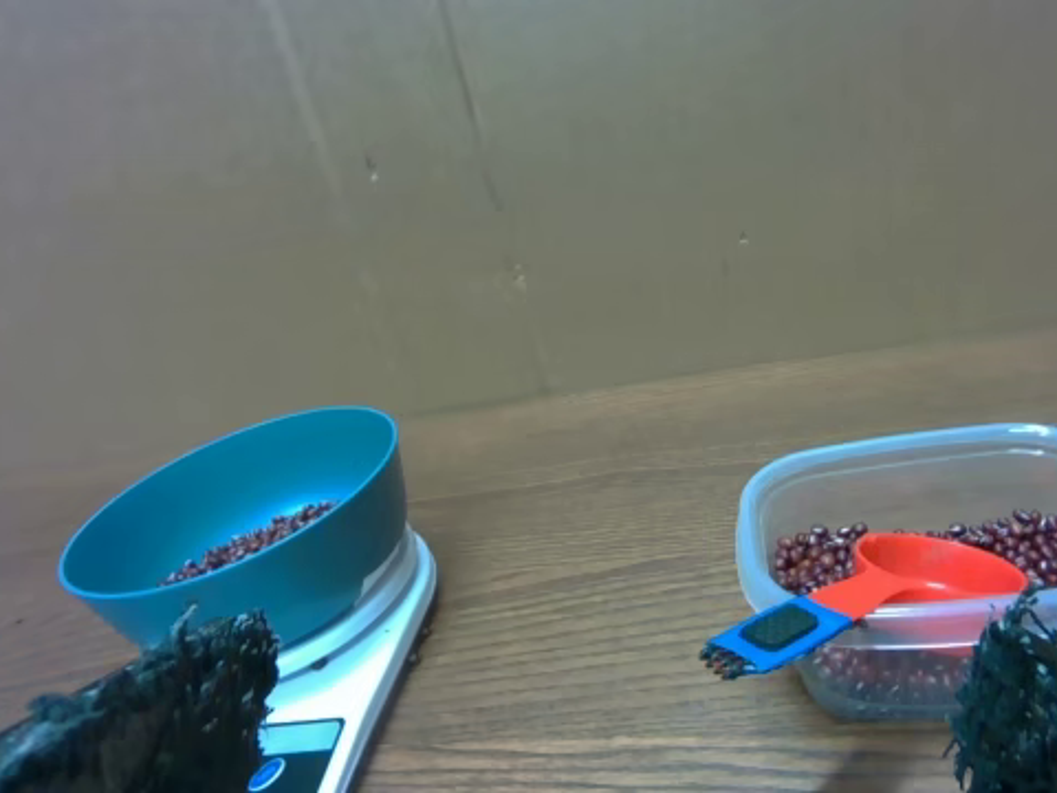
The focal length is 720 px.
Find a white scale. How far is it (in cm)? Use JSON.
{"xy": [340, 670], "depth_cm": 34.8}
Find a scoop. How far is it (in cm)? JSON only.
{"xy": [912, 569], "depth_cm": 28.1}
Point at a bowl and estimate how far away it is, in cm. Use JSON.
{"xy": [315, 454], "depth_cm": 44.5}
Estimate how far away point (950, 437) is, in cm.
33.1
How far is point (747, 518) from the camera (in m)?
0.314
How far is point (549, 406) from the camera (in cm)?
63.7
